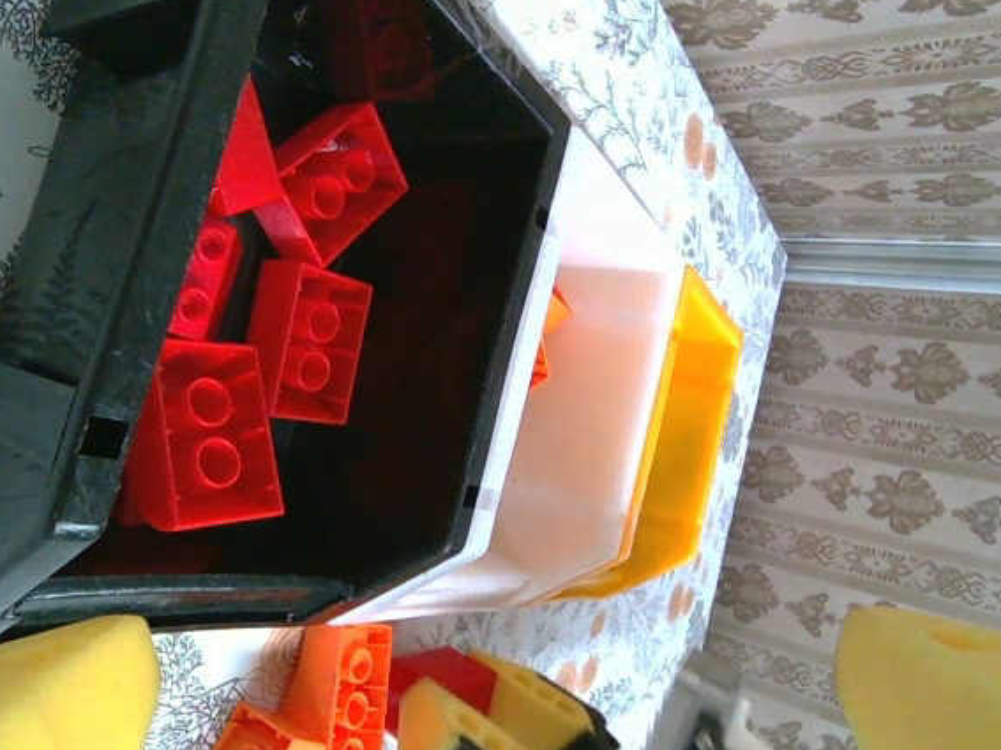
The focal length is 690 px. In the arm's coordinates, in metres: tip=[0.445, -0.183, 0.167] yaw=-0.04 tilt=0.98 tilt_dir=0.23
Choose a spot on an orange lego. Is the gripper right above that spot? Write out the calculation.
Orange lego: pixel (332, 703)
Going straight down, the gripper lands at: (24, 458)
Offset right in the picture ≈ 0.077 m
Offset up in the picture ≈ -0.111 m
Picture right, in the arm's axes = (cos(yaw), sin(yaw)) = (cos(-0.04), sin(-0.04)) = (0.999, -0.040)
Picture up, in the arm's axes = (-sin(yaw), cos(yaw)) = (0.040, 0.999)
Move = offset right × picture right + offset up × picture up = 0.077 × (0.999, -0.040) + (-0.111) × (0.040, 0.999) = (0.072, -0.114) m
Goal = tip + move = (0.445, -0.183) + (0.072, -0.114) = (0.517, -0.297) m
Distance to move = √(0.072² + (-0.114)²) = 0.135 m
Lined up (within 0.02 m)? 0.135 ≥ 0.02, so no
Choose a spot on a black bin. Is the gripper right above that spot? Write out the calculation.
Black bin: pixel (380, 487)
Going straight down, the gripper lands at: (24, 458)
Offset right in the picture ≈ 0.081 m
Offset up in the picture ≈ -0.024 m
Picture right, in the arm's axes = (cos(yaw), sin(yaw)) = (cos(-0.04), sin(-0.04)) = (0.999, -0.040)
Picture up, in the arm's axes = (-sin(yaw), cos(yaw)) = (0.040, 0.999)
Move = offset right × picture right + offset up × picture up = 0.081 × (0.999, -0.040) + (-0.024) × (0.040, 0.999) = (0.080, -0.027) m
Goal = tip + move = (0.445, -0.183) + (0.080, -0.027) = (0.525, -0.210) m
Distance to move = √(0.080² + (-0.027)²) = 0.084 m
Lined up (within 0.02 m)? 0.084 ≥ 0.02, so no
